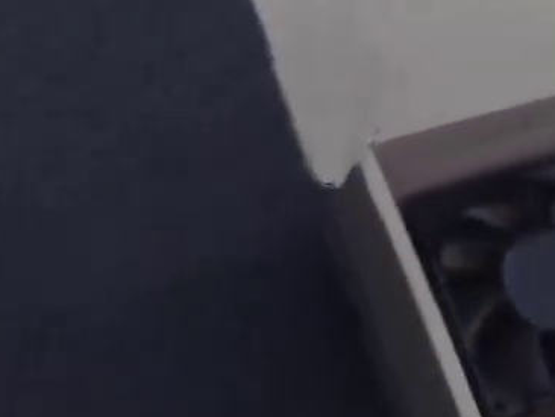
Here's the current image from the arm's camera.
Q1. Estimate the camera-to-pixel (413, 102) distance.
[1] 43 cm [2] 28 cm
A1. 2

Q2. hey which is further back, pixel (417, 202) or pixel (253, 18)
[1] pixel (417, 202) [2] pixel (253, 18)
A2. 2

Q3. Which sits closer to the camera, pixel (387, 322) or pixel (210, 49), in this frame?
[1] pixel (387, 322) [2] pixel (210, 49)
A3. 1

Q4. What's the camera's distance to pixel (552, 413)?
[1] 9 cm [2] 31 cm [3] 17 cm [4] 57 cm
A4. 2

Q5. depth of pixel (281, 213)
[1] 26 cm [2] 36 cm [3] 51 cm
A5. 2

